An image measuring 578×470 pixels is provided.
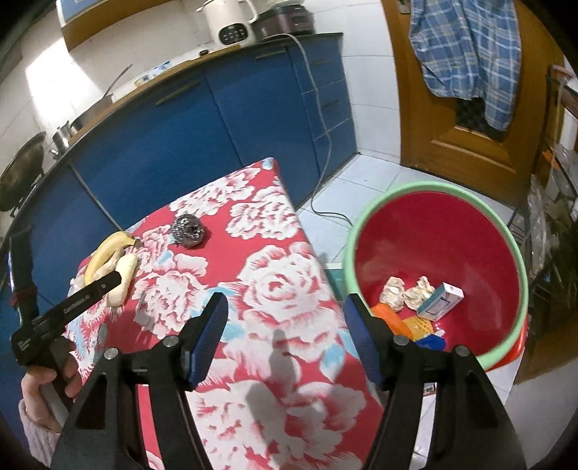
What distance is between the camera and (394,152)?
1112 millimetres

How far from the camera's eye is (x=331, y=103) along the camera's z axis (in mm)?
941

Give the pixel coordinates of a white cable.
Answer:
(330, 146)

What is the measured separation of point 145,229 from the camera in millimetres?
362

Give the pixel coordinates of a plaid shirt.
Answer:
(466, 47)

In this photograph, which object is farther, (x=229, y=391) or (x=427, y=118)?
(x=427, y=118)

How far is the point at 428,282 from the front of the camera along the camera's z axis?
0.368m

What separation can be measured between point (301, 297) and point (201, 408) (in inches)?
5.54

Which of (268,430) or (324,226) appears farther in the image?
(324,226)

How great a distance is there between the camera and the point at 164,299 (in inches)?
9.26

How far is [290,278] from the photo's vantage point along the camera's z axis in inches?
8.30

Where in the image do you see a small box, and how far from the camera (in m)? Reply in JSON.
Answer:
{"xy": [440, 302], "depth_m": 0.312}

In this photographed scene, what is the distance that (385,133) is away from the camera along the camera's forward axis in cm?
105.6

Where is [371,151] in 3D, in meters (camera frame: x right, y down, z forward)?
(0.516, -0.538, 1.213)

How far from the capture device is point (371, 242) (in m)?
0.283

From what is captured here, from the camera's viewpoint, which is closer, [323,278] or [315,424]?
[315,424]

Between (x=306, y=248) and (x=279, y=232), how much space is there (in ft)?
0.142

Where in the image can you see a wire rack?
(552, 202)

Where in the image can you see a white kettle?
(231,21)

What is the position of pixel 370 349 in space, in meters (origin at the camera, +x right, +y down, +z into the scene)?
(0.033, 0.044, 0.076)

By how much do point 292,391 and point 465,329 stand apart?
0.336 metres

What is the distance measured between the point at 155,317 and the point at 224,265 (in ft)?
0.364

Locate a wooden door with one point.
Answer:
[480, 144]
